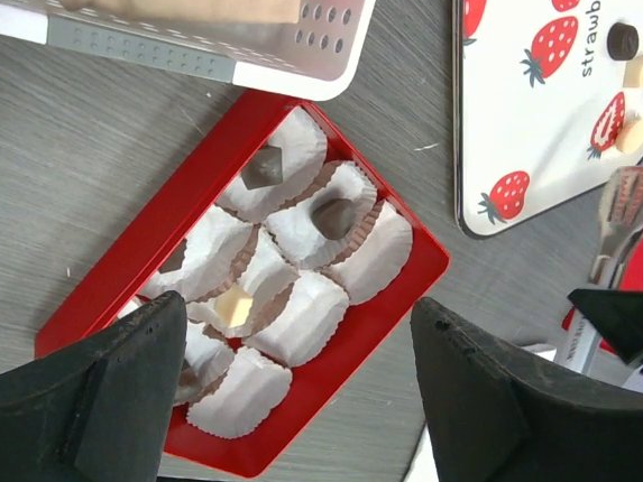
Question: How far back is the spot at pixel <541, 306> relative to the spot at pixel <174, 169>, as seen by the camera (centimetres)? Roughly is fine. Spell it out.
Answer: Twenty-eight centimetres.

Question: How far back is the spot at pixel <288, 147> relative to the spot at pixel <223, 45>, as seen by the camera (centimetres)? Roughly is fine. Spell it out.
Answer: Six centimetres.

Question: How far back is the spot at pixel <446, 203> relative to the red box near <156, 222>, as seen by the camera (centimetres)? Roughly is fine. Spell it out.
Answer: Fifteen centimetres.

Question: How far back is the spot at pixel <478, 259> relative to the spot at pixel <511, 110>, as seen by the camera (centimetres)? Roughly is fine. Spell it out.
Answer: Seven centimetres.

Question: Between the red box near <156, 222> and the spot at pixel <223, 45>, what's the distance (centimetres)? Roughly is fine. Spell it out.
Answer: Eleven centimetres.

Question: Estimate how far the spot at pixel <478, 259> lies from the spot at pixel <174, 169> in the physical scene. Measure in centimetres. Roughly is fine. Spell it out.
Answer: Thirty-three centimetres.

